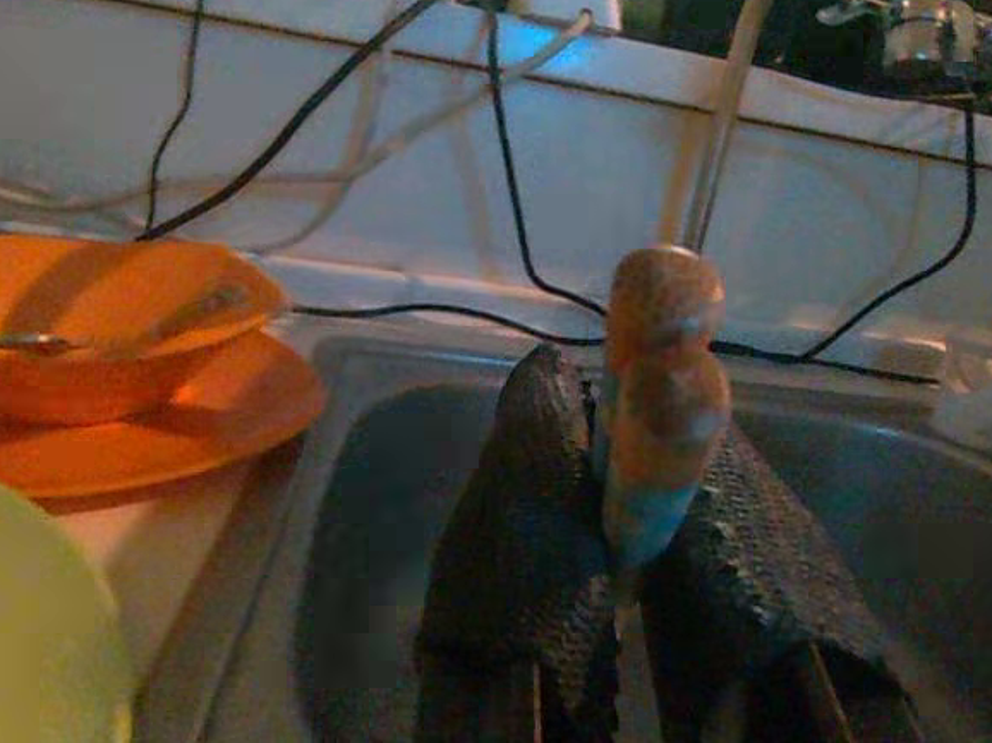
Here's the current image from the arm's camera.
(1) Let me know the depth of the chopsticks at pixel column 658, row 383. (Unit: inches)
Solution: 2.2 in from the camera.
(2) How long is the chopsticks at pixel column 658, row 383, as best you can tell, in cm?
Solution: Roughly 2.9 cm at its longest.
